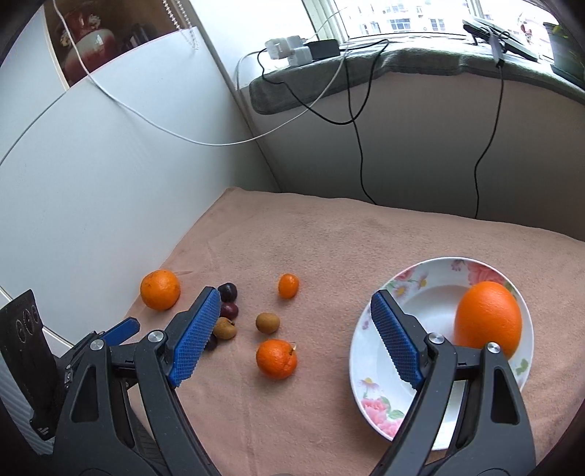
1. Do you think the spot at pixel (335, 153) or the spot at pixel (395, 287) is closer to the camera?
The closer one is the spot at pixel (395, 287).
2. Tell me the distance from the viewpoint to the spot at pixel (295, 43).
It's about 32.9 cm away.
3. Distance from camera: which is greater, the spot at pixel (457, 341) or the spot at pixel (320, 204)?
The spot at pixel (320, 204) is the farther one.
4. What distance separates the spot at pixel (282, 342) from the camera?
That's 19.9 cm.
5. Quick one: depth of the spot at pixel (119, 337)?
Roughly 16.1 cm.
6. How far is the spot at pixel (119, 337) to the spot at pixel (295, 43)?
Roughly 54.1 cm.
